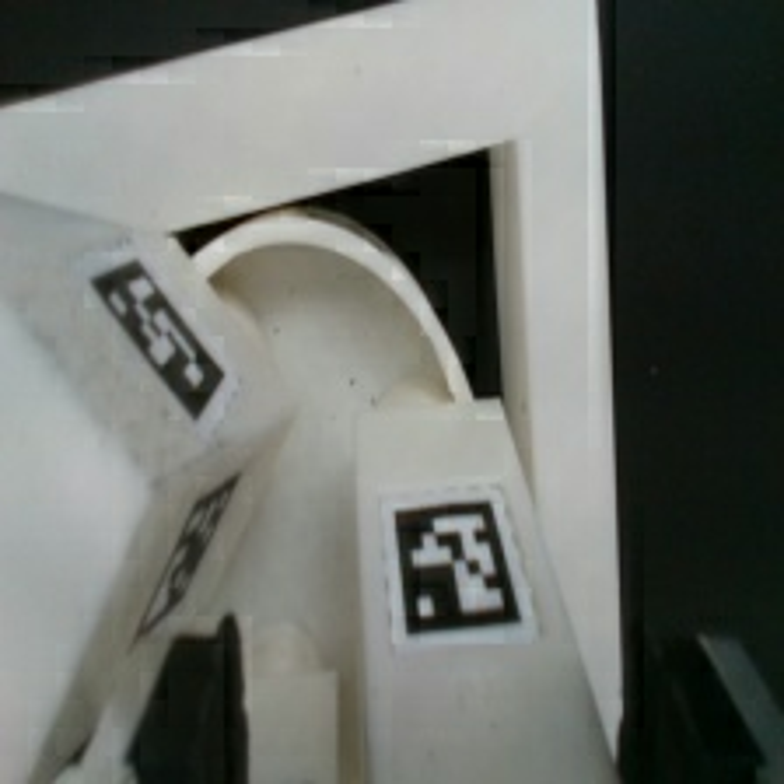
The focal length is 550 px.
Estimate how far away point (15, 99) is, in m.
0.147
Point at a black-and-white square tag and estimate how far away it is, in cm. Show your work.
Location: (453, 558)
Endpoints: (386, 573), (519, 562)
Apparent size = √((519 − 386)² + (573 − 562)²) = 133 px
True size ≈ 2.4 cm
Depth = focal length × true size ÷ apparent size = 550 × 2.4 ÷ 133 = 9.9 cm
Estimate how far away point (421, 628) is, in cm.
9.3
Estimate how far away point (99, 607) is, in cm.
7.1
